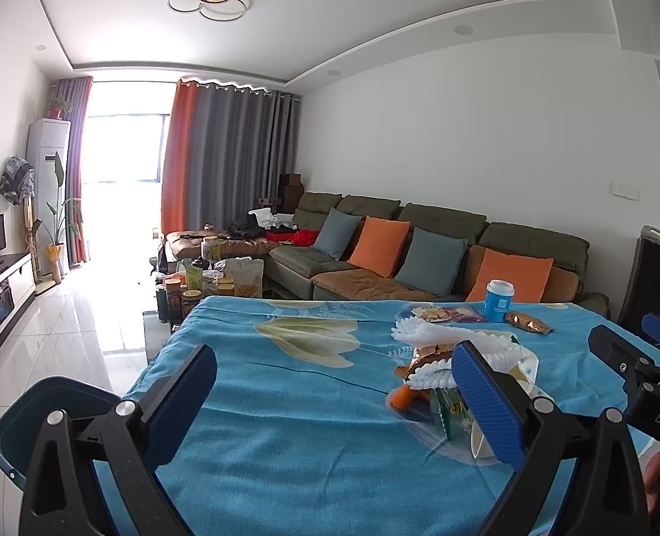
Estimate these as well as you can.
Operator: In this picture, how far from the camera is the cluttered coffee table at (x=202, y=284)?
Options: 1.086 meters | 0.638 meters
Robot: 1.086 meters
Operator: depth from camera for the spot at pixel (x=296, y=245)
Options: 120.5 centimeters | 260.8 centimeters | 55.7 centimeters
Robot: 260.8 centimeters
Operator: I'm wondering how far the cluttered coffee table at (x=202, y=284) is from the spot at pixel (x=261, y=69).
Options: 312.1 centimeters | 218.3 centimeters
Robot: 312.1 centimeters
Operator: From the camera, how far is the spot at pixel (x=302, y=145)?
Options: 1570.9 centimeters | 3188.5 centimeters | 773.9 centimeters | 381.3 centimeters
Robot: 381.3 centimeters
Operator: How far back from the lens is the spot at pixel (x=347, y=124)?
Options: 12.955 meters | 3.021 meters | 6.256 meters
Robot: 3.021 meters
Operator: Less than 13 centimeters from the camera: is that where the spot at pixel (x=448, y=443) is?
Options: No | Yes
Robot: No
